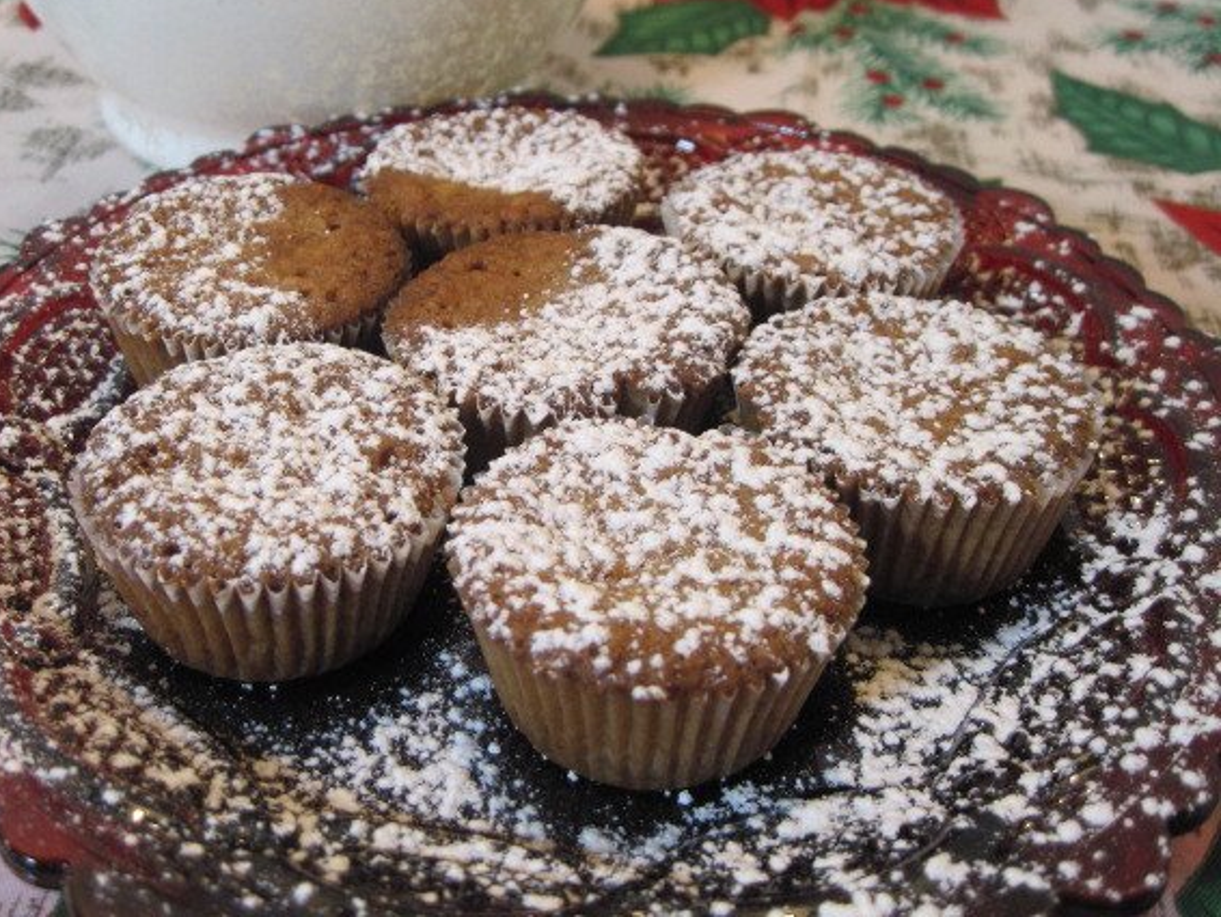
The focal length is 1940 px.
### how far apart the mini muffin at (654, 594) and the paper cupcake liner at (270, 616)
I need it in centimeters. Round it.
About 5 centimeters.

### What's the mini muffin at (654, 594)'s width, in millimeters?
Roughly 48 millimeters.

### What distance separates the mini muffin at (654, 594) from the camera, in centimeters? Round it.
Looks like 23 centimeters.

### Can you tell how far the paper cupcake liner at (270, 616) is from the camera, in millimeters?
Estimated at 234 millimeters.

